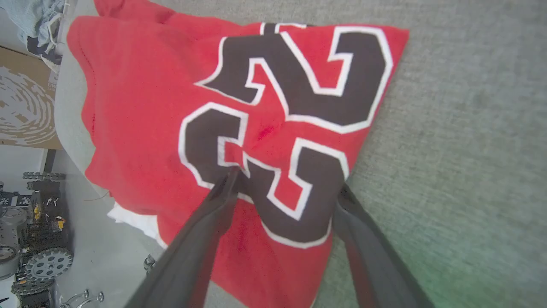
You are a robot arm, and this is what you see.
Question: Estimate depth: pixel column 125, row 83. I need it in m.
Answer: Approx. 0.129 m

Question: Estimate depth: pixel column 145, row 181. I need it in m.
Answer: Approx. 0.121 m

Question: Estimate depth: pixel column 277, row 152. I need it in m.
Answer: Approx. 0.087 m

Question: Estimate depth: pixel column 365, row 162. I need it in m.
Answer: Approx. 0.079 m

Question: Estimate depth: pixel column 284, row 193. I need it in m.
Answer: Approx. 0.086 m

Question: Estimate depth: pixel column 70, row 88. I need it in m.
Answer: Approx. 0.261 m

